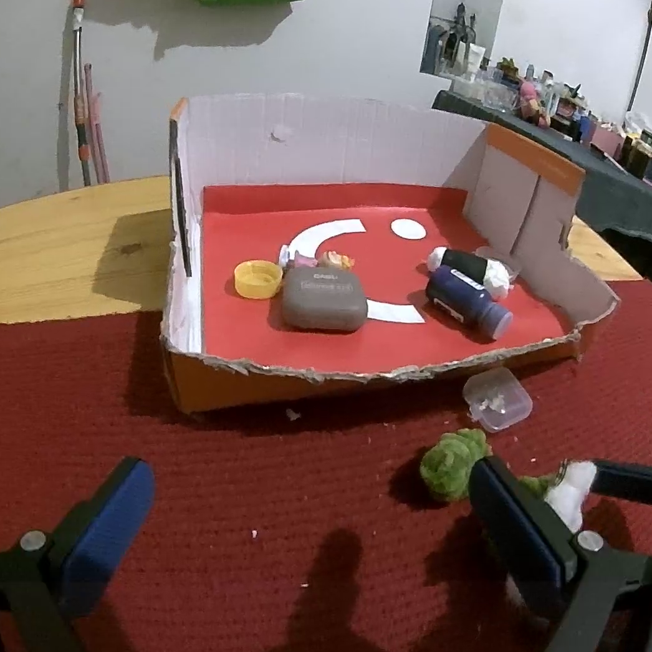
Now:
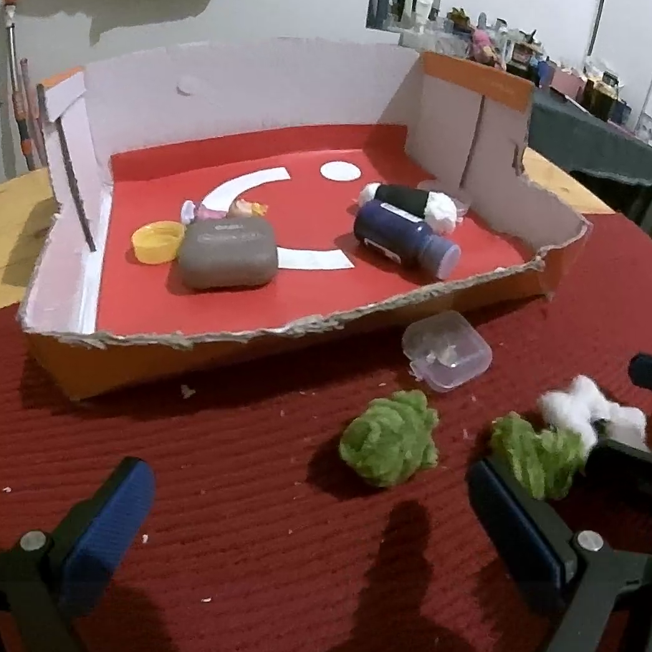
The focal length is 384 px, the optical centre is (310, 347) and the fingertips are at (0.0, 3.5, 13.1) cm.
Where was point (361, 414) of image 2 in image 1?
[436, 444]
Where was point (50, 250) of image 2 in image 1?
[175, 277]
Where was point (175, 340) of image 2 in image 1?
[310, 375]
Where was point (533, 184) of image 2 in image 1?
[575, 260]
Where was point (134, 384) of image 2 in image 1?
[247, 405]
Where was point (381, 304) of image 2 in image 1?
[462, 362]
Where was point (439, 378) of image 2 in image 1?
[490, 421]
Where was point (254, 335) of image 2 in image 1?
[371, 377]
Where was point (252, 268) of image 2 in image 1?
[348, 317]
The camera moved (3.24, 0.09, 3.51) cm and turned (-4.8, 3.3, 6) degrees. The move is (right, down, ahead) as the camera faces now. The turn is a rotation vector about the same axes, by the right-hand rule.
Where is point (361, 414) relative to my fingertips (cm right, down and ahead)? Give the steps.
Same point in image 1: (436, 444)
Lens distortion: too large to triangulate
Estimated depth ≈ 12.9 cm
Right of the camera = (x − centre x) × depth ÷ focal length = (361 − 310) × 12.9 ÷ 384 = 1.7 cm
Down from the camera = (y − centre y) × depth ÷ focal length = (414 − 347) × 12.9 ÷ 384 = 2.3 cm
From the fingertips = (right, down, depth) − fingertips = (1.7, 2.3, 12.9) − (0.0, 3.5, 13.1) = (1.7, -1.2, -0.2) cm
Would the fingertips close on that exact spot? maybe
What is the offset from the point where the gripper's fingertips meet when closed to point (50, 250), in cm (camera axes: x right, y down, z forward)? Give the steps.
Same point in image 1: (175, 277)
Lens distortion: too large to triangulate
Estimated depth ≈ 13.5 cm
Right of the camera ≈ -11.3 cm
Down from the camera ≈ -4.3 cm
From the fingertips = (right, down, depth) − fingertips = (-11.3, -4.3, 13.5) − (0.0, 3.5, 13.1) = (-11.3, -7.8, 0.4) cm
Would the fingertips close on that exact spot? no
